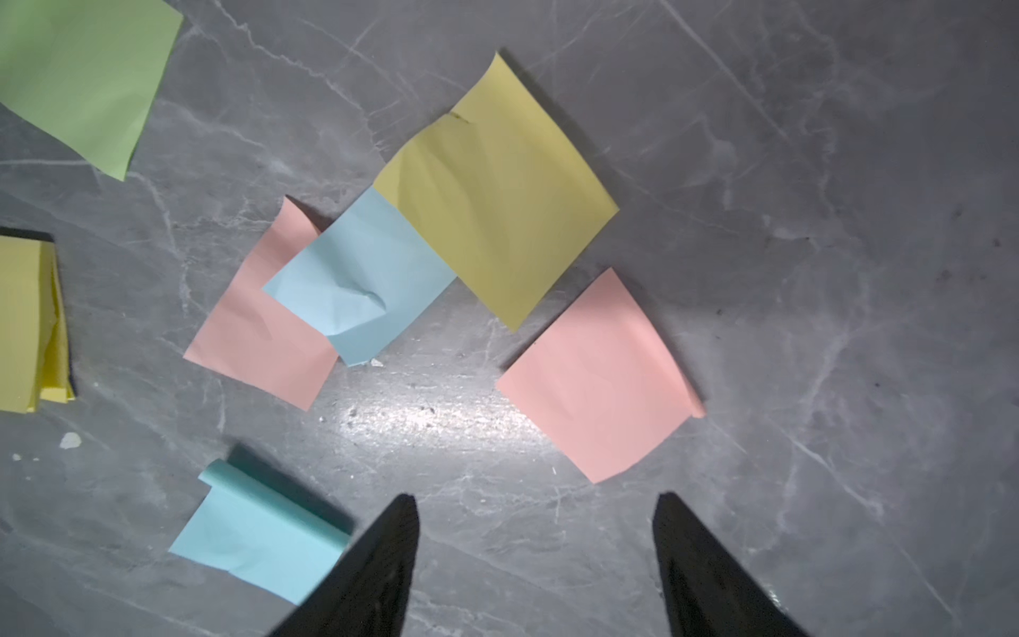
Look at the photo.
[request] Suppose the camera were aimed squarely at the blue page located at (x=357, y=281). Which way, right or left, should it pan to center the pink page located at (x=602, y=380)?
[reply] right
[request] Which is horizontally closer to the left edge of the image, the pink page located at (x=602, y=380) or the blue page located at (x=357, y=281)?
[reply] the blue page
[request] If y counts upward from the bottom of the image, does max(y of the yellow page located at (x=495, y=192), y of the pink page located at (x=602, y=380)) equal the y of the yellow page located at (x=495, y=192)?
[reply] yes
